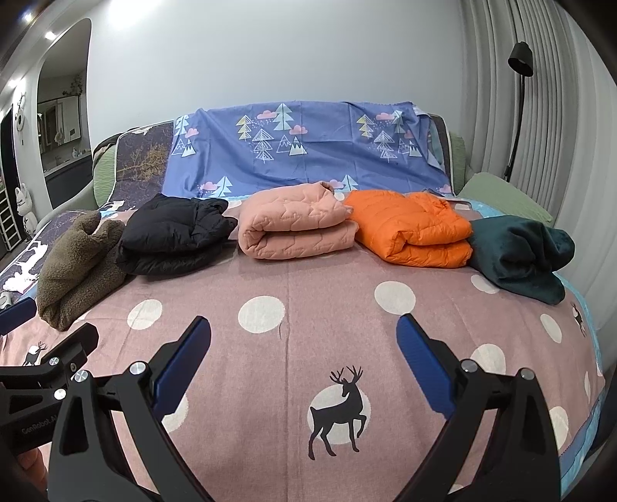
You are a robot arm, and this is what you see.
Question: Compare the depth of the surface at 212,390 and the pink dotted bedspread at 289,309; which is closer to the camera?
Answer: the surface at 212,390

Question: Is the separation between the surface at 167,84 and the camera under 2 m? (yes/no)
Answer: yes

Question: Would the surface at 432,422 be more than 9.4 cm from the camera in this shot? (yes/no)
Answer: yes

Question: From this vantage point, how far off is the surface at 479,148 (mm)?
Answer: 1086 mm

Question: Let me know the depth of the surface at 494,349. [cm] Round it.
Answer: 23 cm

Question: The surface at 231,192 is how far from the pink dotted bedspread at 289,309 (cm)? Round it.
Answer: 86 cm

